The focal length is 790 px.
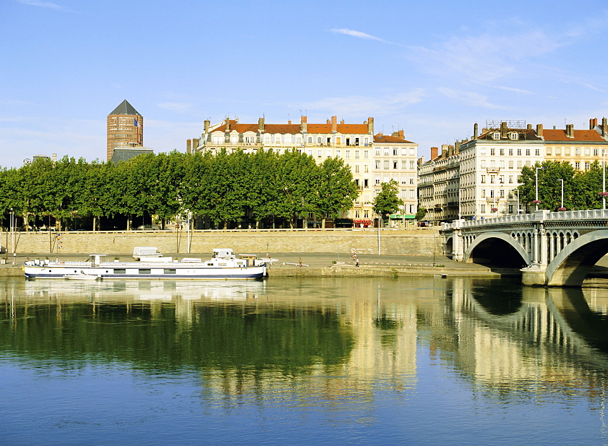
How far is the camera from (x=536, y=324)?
54063 mm

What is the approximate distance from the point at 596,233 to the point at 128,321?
36.6m

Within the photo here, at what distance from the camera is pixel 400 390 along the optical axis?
3471 cm

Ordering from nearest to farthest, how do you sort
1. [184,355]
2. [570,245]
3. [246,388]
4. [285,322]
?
[246,388], [184,355], [285,322], [570,245]

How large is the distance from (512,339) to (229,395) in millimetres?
21914

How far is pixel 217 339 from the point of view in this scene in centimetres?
4747

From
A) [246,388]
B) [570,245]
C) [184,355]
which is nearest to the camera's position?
[246,388]

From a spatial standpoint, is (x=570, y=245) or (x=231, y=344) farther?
(x=570, y=245)

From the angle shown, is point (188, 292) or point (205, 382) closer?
point (205, 382)

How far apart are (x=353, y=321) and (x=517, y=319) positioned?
38.8ft

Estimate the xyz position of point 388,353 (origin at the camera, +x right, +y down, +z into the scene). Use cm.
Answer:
(468, 723, 4333)

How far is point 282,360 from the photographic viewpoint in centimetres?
4117

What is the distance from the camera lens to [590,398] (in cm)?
3342

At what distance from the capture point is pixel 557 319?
55836mm

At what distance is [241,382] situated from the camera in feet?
118

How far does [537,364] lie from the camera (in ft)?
134

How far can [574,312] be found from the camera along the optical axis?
2314 inches

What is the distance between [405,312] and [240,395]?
27717 mm

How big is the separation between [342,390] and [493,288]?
44705 mm

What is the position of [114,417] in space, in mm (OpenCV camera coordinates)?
(-7418, 7592, 30728)

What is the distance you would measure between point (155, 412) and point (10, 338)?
819 inches

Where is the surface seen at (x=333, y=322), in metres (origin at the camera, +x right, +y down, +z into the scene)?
(2.02, 6.93, 54.44)

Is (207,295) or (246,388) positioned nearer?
(246,388)
